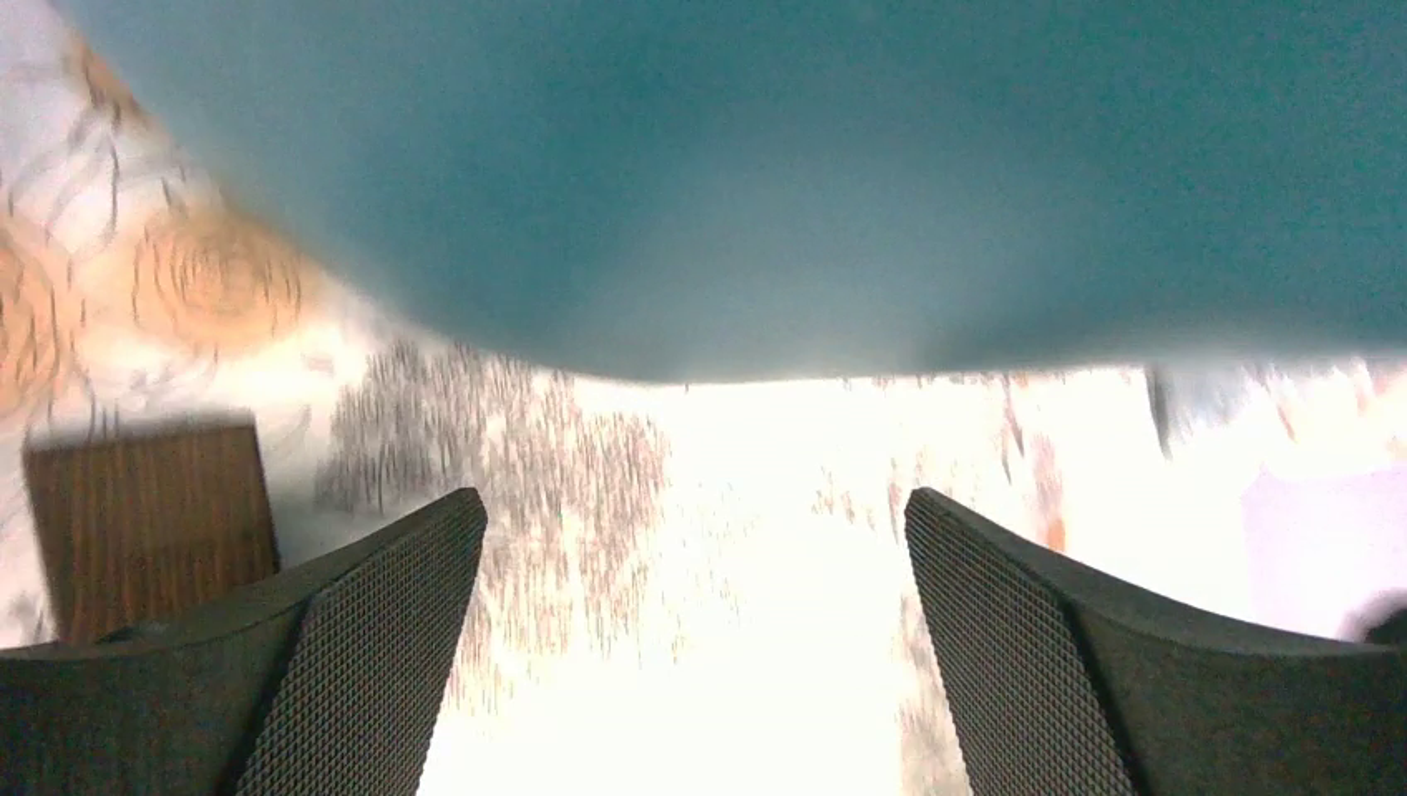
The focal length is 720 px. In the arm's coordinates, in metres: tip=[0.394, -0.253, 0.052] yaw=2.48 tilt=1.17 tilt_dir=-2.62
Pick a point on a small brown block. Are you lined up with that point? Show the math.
Small brown block: pixel (153, 521)
Where the gripper would land if lowered straight down: (588, 497)
Offset right in the picture ≈ -0.088 m
Offset up in the picture ≈ -0.005 m
Picture right, in the arm's axes = (cos(yaw), sin(yaw)) = (cos(2.48), sin(2.48)) = (-0.789, 0.614)
Picture up, in the arm's axes = (-sin(yaw), cos(yaw)) = (-0.614, -0.789)
Move = offset right · picture right + offset up · picture up = -0.088 · (-0.789, 0.614) + (-0.005) · (-0.614, -0.789) = (0.073, -0.050) m
Goal = tip + move = (0.394, -0.253) + (0.073, -0.050) = (0.467, -0.303) m
Distance to move = √(0.073² + (-0.050)²) = 0.088 m
Lined up (within 0.02 m)? 0.088 ≥ 0.02, so no
